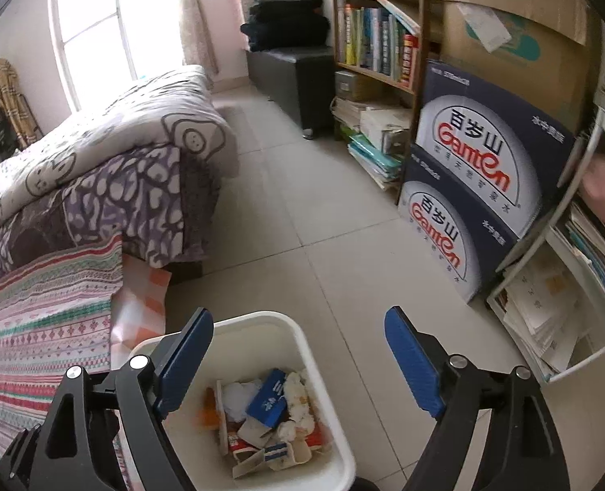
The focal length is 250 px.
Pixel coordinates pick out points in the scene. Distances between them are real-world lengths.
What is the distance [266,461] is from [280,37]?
1.754 meters

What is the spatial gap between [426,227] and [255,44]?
141.9 cm

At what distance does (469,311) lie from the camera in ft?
1.688

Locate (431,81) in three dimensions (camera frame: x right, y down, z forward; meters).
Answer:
(0.288, -0.366, 0.422)

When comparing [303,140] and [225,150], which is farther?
[303,140]

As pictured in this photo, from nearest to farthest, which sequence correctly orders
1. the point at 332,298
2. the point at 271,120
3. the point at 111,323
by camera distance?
the point at 111,323
the point at 332,298
the point at 271,120

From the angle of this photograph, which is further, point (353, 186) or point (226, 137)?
point (353, 186)

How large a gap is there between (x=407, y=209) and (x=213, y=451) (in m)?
0.751

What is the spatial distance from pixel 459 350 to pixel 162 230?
25.99 inches

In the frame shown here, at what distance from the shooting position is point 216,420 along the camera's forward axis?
351 millimetres

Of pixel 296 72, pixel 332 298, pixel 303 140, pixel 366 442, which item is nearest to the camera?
pixel 366 442

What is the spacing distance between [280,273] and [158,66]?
7.667ft

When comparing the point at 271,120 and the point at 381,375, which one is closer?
the point at 381,375

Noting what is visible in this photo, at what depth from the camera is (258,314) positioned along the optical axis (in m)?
0.269

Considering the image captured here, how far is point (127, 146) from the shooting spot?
0.385 metres

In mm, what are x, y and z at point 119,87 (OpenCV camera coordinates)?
(-1726, -1499, 1553)

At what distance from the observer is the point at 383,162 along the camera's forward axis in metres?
0.682

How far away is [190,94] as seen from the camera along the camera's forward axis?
55.1 cm

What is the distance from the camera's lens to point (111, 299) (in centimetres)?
28.0

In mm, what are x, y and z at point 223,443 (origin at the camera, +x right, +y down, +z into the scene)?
(-138, 347, 326)

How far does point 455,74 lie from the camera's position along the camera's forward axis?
0.349 meters

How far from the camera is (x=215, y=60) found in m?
1.696

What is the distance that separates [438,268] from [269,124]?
3.538 ft
